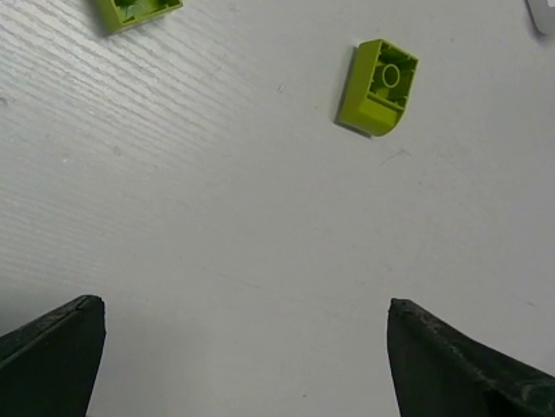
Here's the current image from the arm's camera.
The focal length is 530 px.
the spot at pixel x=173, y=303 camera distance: 11 in
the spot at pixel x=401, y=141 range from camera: 14 in
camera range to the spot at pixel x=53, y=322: 5 in
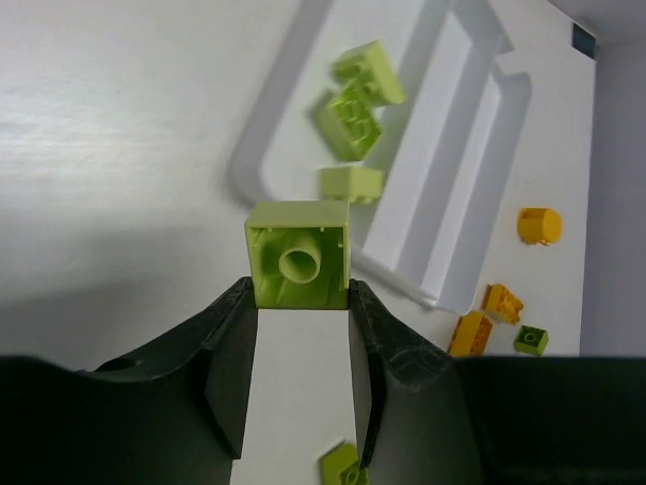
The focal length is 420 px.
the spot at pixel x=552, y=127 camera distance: 23 in
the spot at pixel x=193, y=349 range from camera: 3 in
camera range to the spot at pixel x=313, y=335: 12 in
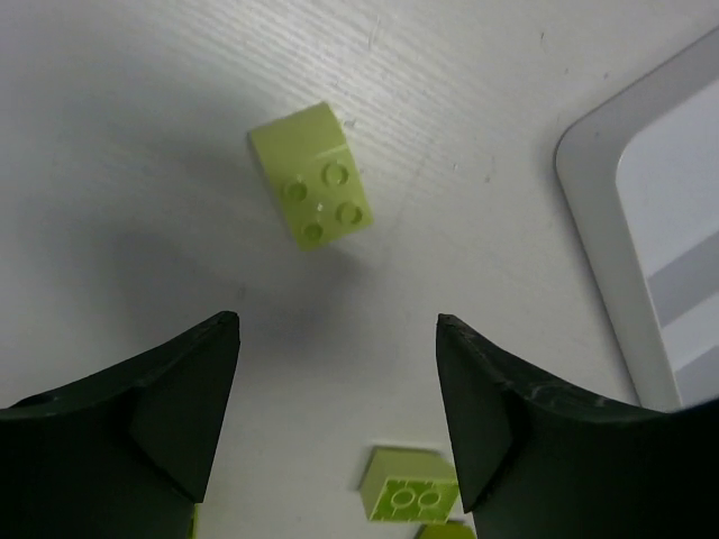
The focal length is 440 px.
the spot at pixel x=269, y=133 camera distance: 6 in
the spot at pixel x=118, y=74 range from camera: 6 in
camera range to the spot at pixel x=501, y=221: 8 in
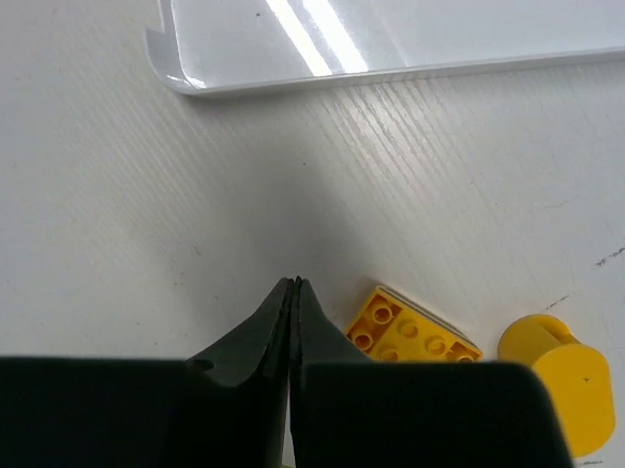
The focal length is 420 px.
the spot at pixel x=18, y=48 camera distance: 7 in
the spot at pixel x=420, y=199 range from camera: 8 in
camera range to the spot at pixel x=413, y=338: 8 in
